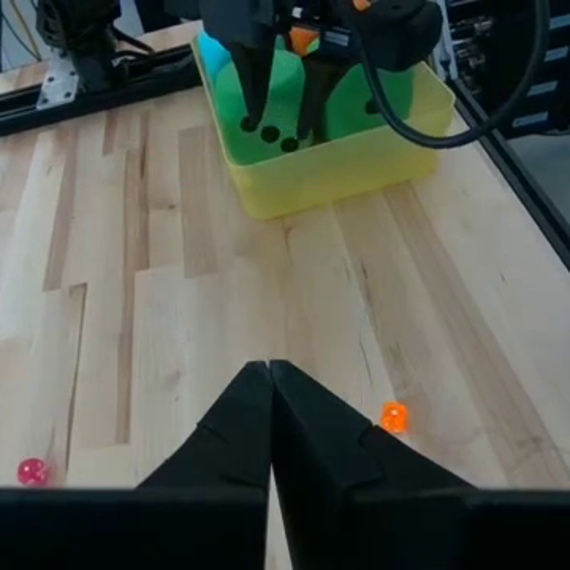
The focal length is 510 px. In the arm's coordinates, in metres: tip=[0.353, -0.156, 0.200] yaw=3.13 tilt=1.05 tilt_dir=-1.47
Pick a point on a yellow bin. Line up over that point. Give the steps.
Yellow bin: at (368, 160)
Spot straight below the gripper: below the image
Error right in the image ≈ 0.073 m
Error up in the image ≈ 0.290 m
Image right, in the arm's axes = (cos(yaw), sin(yaw)) = (cos(3.13), sin(3.13)) = (-1.000, 0.012)
Image up, in the arm's axes = (-sin(yaw), cos(yaw)) = (-0.012, -1.000)
Move = error right × image right + error up × image up = 0.073 × (-1.000, 0.012) + 0.290 × (-0.012, -1.000) = (-0.076, -0.289) m
Target = tip + move = (0.353, -0.156) + (-0.076, -0.289) = (0.277, -0.445) m
Distance to move = √((-0.076)² + (-0.289)²) = 0.299 m
Lined up before the move (within 0.02 m)? 0.299 ≥ 0.02, so no
